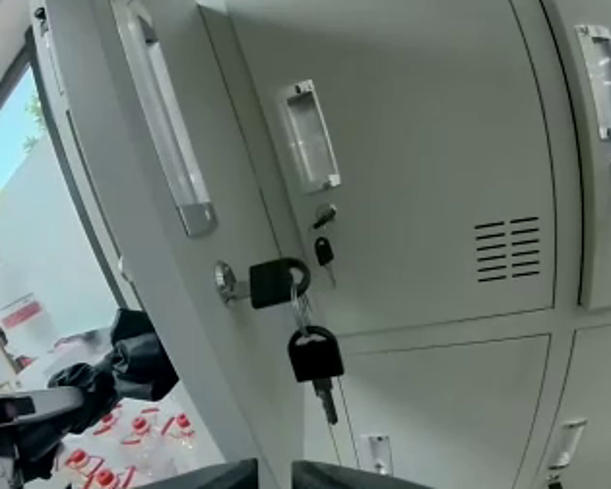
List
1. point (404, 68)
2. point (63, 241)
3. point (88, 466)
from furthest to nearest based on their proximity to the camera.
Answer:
point (63, 241)
point (88, 466)
point (404, 68)

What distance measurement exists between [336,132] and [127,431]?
4.662 feet

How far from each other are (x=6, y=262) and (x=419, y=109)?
1671 millimetres

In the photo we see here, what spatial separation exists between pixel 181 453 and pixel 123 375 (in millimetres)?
944

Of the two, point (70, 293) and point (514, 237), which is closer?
point (514, 237)

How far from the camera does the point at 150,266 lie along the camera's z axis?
105 mm

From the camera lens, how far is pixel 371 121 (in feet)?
0.969

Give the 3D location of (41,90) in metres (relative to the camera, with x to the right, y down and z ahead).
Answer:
(-1.380, -0.949, 1.227)

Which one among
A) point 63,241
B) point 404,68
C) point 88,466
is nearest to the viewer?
point 404,68

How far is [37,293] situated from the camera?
3.619 ft

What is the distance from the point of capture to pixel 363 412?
37.1cm

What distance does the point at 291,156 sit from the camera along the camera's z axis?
320 mm

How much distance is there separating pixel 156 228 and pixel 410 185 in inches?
10.46

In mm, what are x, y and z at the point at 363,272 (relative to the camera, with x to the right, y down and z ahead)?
(65, 30, 329)

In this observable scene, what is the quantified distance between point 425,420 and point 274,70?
18.47 inches

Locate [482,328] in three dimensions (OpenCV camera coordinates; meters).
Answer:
(0.207, 0.088, 0.310)

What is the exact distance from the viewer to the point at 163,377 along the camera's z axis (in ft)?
0.874

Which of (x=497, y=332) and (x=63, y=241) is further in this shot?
(x=63, y=241)

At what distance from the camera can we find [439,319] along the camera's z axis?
32.0 centimetres

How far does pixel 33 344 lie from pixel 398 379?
1649 millimetres

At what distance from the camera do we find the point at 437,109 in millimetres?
279

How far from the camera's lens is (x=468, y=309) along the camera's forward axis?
0.310 metres

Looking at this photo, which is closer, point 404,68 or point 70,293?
point 404,68
